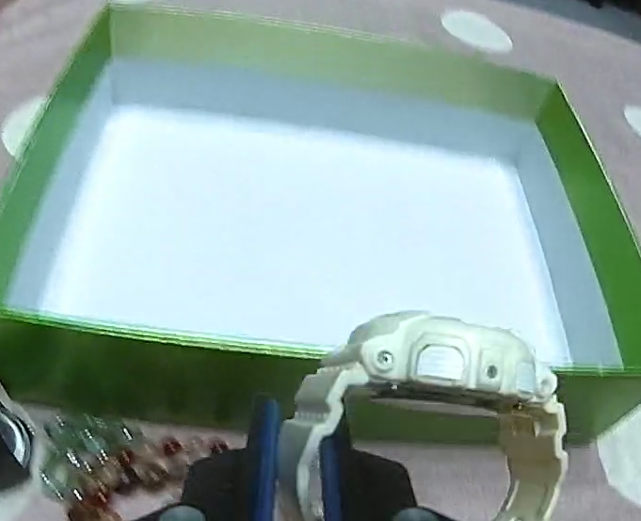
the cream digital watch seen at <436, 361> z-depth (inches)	4
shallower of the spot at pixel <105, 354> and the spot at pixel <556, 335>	spot at pixel <105, 354>
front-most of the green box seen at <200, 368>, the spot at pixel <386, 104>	green box seen at <200, 368>
